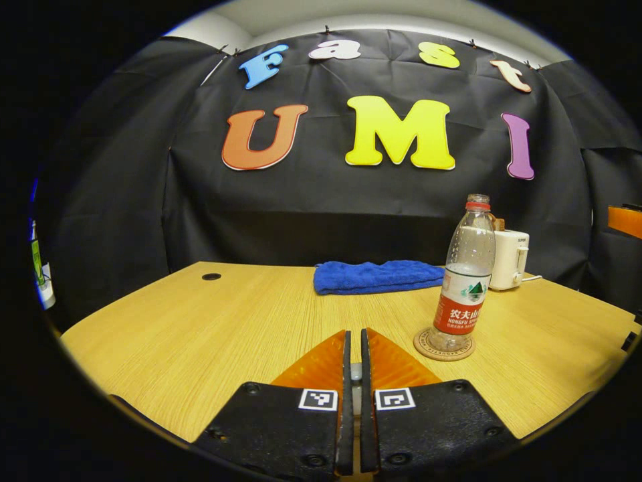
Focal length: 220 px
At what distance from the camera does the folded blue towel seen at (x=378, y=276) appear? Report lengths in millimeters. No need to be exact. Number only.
460
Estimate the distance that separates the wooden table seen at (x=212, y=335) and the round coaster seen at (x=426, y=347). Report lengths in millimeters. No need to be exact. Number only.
292
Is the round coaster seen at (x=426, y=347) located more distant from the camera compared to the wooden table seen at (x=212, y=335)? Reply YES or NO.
NO.
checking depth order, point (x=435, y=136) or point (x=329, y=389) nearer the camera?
point (x=329, y=389)
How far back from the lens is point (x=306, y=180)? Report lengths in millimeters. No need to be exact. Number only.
593
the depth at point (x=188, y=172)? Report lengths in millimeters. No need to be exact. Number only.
638
